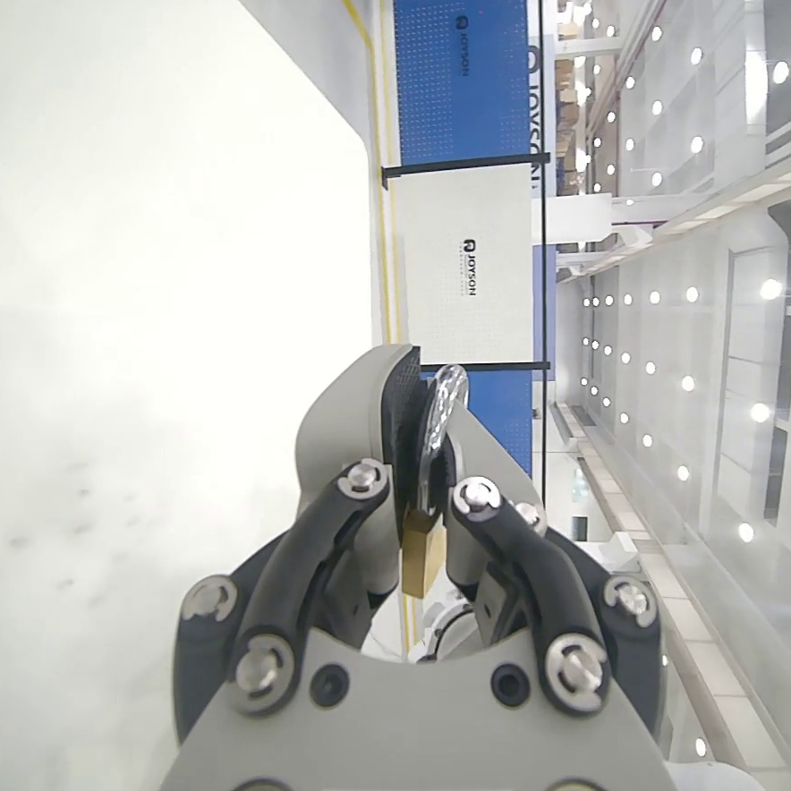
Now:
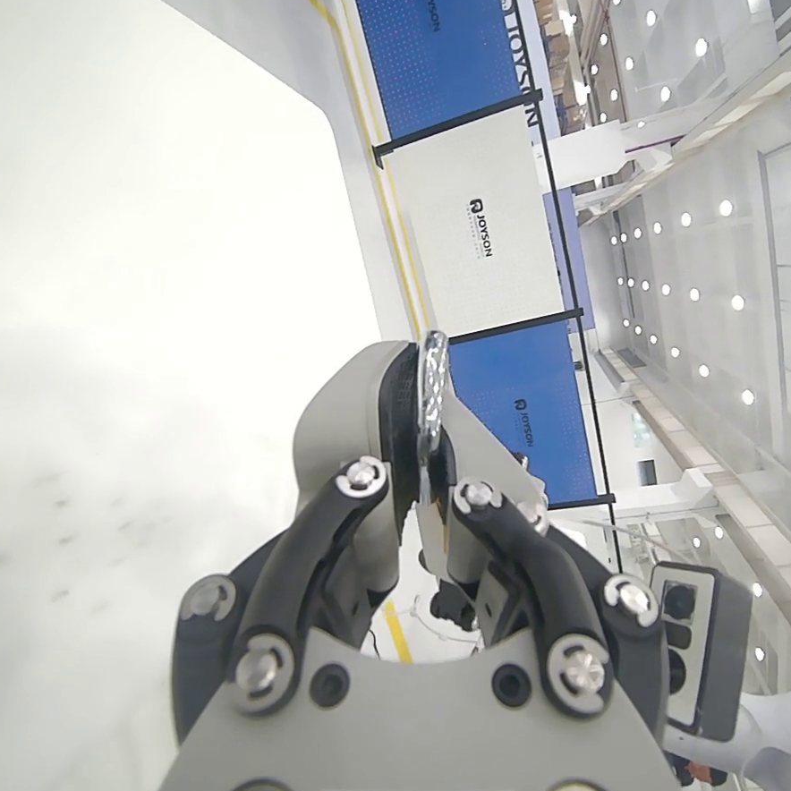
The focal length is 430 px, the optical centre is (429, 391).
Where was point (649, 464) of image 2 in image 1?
[582, 521]
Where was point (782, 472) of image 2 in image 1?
[703, 550]
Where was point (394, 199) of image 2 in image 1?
[391, 222]
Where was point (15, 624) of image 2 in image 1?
[17, 609]
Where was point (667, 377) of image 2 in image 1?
[613, 440]
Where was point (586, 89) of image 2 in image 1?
[586, 158]
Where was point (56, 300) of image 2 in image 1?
[115, 288]
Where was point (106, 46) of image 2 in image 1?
[201, 50]
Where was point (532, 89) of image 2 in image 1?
[542, 149]
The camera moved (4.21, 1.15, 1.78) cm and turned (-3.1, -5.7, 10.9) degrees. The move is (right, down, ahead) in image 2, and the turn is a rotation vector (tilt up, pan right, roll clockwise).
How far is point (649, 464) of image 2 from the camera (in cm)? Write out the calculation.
Match in image 1: (582, 521)
Lens distortion: small
Without the rotation = (582, 521) rotated by (3.1, 5.7, -10.9) degrees = (650, 465)
Shift in x = 650 - 649 = 1 px, too small to triangulate
Depth ~ 1046.8 cm
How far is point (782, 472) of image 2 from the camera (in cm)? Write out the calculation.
Match in image 1: (703, 550)
Lens distortion: too large to triangulate
Depth ~ 842.3 cm
